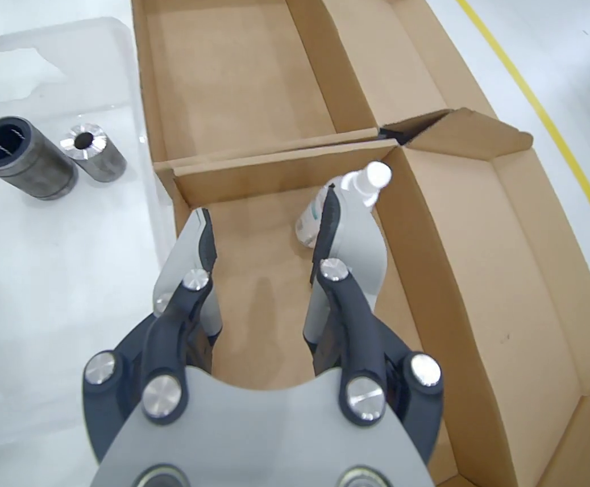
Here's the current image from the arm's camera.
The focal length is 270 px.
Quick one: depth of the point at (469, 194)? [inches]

Around 11.8 inches.

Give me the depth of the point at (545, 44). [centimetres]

Maybe 159.2 centimetres.

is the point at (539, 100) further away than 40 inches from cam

Yes.

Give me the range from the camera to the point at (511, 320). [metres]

Close to 0.272 metres.

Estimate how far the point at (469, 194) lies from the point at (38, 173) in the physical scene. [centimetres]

Estimated: 42.8 centimetres.

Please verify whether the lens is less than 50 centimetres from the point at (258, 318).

Yes.

